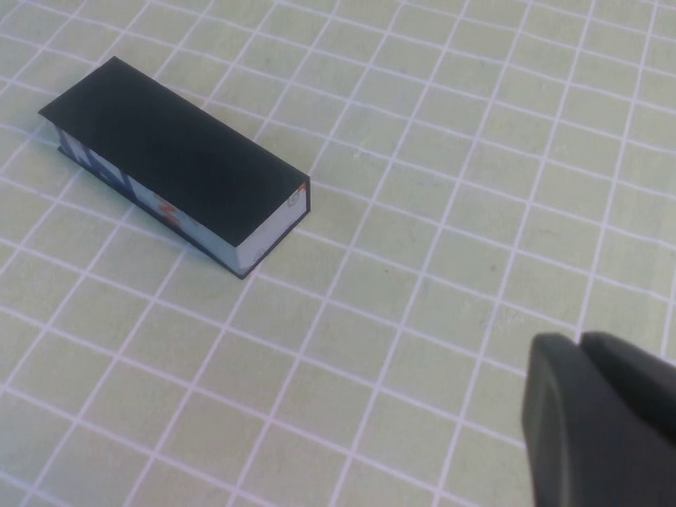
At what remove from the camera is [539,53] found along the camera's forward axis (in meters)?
0.486

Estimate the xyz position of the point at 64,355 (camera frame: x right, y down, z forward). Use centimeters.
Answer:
(-15.0, 4.9, 35.9)

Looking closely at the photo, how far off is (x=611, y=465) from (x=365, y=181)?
36.5 centimetres

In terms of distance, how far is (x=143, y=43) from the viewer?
19.06 inches

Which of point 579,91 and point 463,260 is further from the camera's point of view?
point 579,91

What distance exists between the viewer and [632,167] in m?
0.432

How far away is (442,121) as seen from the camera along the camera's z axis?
0.450 m

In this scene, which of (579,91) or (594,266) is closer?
(594,266)

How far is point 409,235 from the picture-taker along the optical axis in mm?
402

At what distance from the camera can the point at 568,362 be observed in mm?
100

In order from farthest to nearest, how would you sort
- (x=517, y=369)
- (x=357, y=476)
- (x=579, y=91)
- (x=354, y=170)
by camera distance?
(x=579, y=91)
(x=354, y=170)
(x=517, y=369)
(x=357, y=476)

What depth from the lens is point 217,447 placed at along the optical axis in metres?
0.333

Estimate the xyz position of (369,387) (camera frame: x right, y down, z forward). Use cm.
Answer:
(1.9, 6.6, 35.0)

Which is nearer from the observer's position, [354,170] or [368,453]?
[368,453]

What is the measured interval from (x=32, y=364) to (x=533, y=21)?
1.414 ft

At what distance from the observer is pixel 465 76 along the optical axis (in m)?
0.473

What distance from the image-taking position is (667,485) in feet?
0.200

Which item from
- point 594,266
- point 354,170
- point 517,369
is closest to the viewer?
point 517,369

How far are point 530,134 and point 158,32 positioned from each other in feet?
0.939

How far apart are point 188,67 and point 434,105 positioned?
0.597 feet

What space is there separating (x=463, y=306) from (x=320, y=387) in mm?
97

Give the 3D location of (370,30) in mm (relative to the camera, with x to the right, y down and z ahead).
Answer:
(27, -182, 496)

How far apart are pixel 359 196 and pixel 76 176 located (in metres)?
0.185
